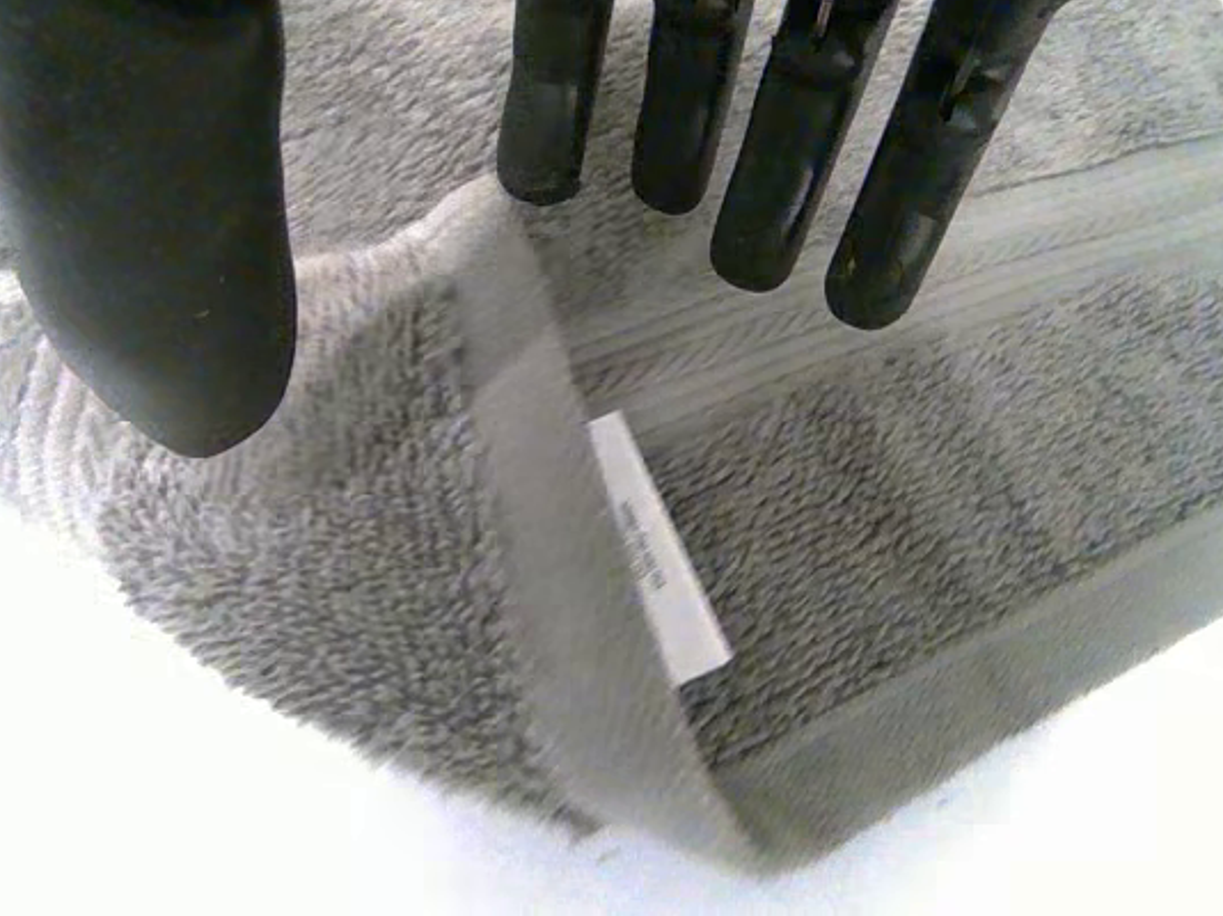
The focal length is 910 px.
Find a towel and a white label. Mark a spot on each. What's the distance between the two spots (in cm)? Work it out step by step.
Towel: at (983, 431), depth ~ 17.7 cm
White label: at (660, 548), depth ~ 15.5 cm
Gap in the image plane ~ 6.9 cm
Depth gap = 17.7 - 15.5 = 2.2 cm
Straight-line distance = sqrt(gap in the image plane**2 + depth gap**2) = sqrt(6.9**2 + 2.2**2) = 7.2 cm
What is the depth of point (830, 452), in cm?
16.8
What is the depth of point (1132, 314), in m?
0.20
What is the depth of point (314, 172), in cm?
18.9
